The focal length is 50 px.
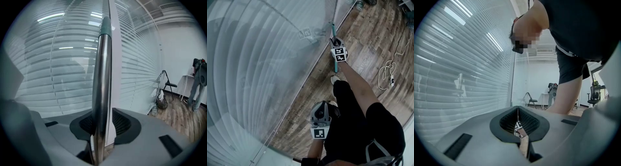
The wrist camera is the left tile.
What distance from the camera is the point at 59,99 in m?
0.102
